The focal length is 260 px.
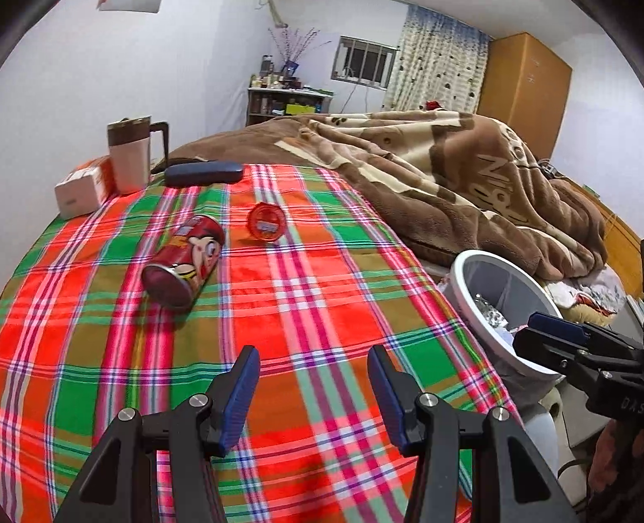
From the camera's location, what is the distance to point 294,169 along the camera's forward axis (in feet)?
1.67

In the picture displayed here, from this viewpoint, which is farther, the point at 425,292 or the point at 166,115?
the point at 166,115

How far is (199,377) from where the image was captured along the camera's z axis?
0.15 m

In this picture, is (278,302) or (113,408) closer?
(113,408)

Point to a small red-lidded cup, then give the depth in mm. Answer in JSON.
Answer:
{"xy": [265, 222], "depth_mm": 284}

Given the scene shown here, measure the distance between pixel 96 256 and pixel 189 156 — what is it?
405 mm

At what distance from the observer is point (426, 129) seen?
88.9 centimetres

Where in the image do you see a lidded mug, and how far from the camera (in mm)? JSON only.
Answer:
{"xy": [129, 155], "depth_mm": 317}

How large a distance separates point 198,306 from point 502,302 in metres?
0.49

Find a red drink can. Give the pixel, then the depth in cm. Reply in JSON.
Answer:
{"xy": [180, 265], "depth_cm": 17.7}

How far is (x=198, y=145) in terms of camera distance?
1.886 feet

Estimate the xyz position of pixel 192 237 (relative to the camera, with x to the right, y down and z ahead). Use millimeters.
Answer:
(-111, -23, 200)

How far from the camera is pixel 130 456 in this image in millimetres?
39

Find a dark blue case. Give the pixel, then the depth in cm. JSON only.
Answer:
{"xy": [204, 173], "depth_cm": 39.9}

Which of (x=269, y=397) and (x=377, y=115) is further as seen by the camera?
(x=377, y=115)

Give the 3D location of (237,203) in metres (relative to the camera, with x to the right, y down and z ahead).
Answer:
(-0.124, -0.087, 0.359)

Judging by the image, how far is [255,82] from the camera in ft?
6.16

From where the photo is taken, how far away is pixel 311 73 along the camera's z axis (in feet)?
6.93

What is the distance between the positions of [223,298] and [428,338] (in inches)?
7.61

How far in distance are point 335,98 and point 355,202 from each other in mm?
2387

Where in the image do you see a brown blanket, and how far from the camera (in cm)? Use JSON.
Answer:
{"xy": [443, 179], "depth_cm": 87.4}

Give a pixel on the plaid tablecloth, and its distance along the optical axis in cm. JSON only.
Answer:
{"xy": [301, 325], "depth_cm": 21.0}

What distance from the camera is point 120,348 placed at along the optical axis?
150mm
